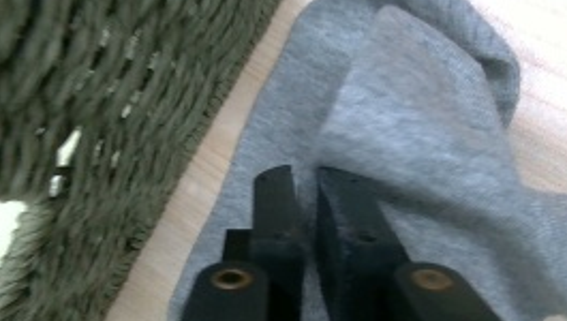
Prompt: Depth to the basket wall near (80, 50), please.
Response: It's roughly 84 mm from the lens.

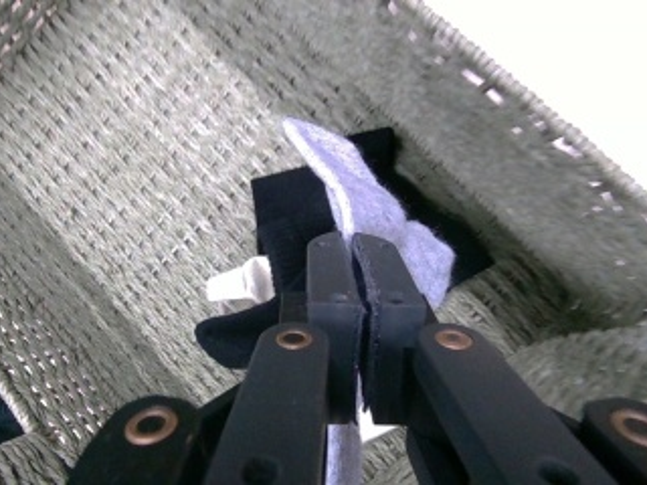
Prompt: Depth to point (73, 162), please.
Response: It's roughly 293 mm from the lens.

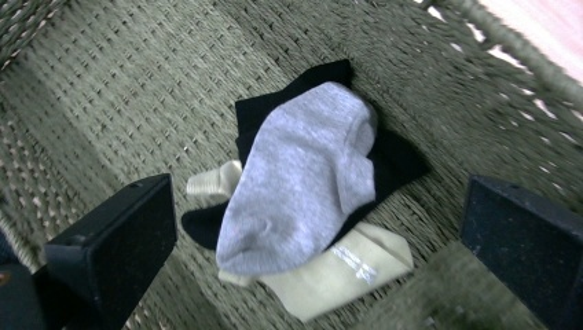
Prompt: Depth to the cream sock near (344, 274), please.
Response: It's roughly 197 mm from the lens.

